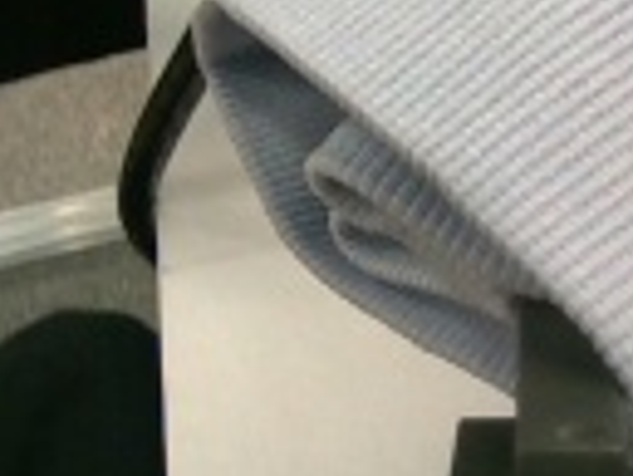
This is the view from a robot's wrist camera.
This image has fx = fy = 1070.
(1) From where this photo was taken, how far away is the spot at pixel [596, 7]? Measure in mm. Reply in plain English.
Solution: About 112 mm.
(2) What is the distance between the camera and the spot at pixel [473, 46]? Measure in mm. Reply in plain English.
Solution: It's about 107 mm away.
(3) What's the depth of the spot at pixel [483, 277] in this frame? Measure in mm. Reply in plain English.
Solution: Its depth is about 116 mm.
